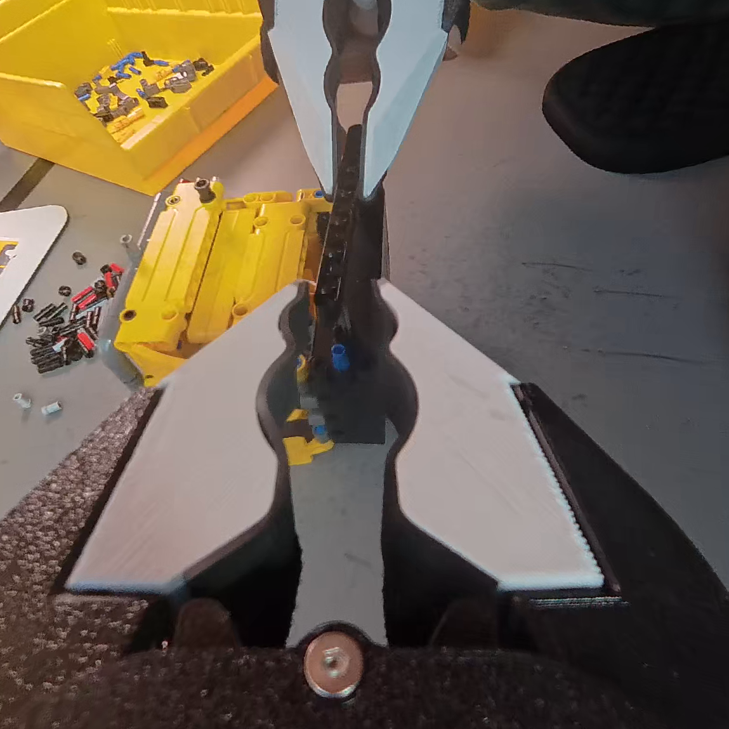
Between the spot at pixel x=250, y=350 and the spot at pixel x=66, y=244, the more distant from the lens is the spot at pixel x=66, y=244.
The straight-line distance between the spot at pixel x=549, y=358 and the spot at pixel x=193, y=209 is 0.178 m.
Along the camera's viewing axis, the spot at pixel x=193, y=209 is 0.218 m out.
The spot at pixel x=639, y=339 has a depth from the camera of 0.244 m.
